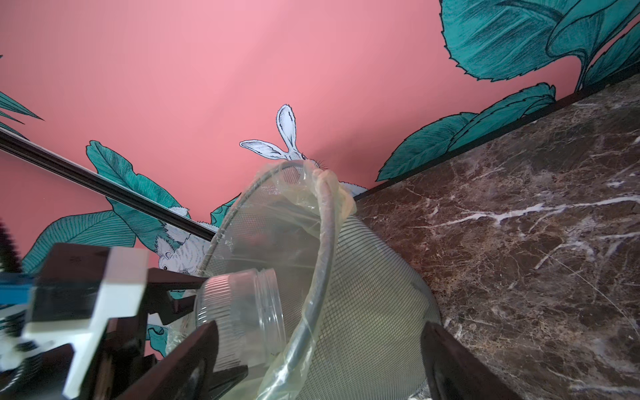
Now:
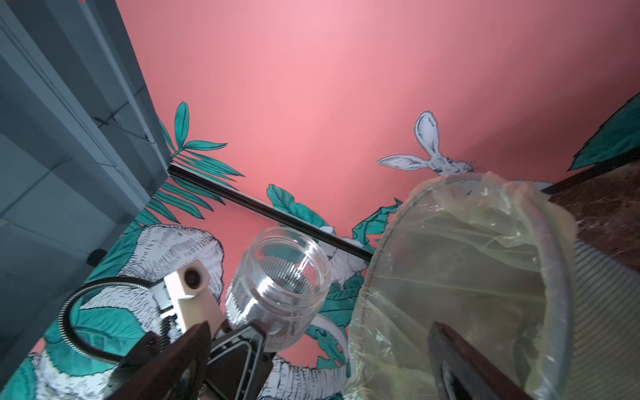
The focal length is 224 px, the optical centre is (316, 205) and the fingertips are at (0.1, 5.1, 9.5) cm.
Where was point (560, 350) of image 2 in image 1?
[317, 294]
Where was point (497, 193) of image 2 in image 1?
[310, 177]
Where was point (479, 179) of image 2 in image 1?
[302, 165]
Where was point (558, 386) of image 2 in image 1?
[312, 322]
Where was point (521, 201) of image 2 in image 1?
[320, 183]
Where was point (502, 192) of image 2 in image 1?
[312, 176]
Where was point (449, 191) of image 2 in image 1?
[283, 175]
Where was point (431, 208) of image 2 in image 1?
[271, 191]
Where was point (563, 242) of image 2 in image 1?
[337, 215]
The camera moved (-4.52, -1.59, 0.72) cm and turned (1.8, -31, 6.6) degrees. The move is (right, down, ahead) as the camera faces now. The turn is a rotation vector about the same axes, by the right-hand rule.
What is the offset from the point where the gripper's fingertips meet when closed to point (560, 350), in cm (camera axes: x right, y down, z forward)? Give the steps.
Same point in image 1: (317, 294)
Lens distortion: small
Without the rotation = (317, 294) rotated by (-1.8, 31, -6.6) degrees = (467, 311)
Disparity in x = 467 - 560 = -93 px
Pixels from centre = 467 - 316 = 151 px
Depth = (focal length * move right - pixels from centre * move ahead) / disparity = (224 * (-4.52) - 151 * 0.72) / (-93) = (-1012.48 - 108.72) / (-93) = -1121.2 / (-93) = 12.1 cm
Right of the camera: about 13.2 cm
Down from the camera: about 7.4 cm
Offset = (right, down, depth) - fingertips = (13.2, 7.4, 12.1) - (0.1, 5.1, 9.5) = (13.1, 2.3, 2.6) cm
Is that point where the fingertips would close? no
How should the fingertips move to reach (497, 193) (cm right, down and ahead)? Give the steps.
Same point in image 1: (310, 177)
Lens distortion: small
Without the rotation = (310, 177) rotated by (-1.8, 31, -6.6) degrees = (438, 174)
Disparity in x = 438 - 497 = -59 px
Pixels from centre = 438 - 316 = 122 px
Depth = (focal length * move right - pixels from centre * move ahead) / disparity = (224 * (-4.52) - 122 * 0.72) / (-59) = (-1012.48 - 87.84) / (-59) = -1100.32 / (-59) = 18.6 cm
Right of the camera = (x - centre x) * depth / focal length = (497 - 316) * 18.6 / 224 = 15.0 cm
Down from the camera = (y - centre y) * depth / focal length = (193 - 205) * 18.6 / 224 = -1.0 cm
Offset = (right, down, depth) - fingertips = (15.0, -1.0, 18.6) - (0.1, 5.1, 9.5) = (14.9, -6.1, 9.1) cm
Is that point where the fingertips would close? no
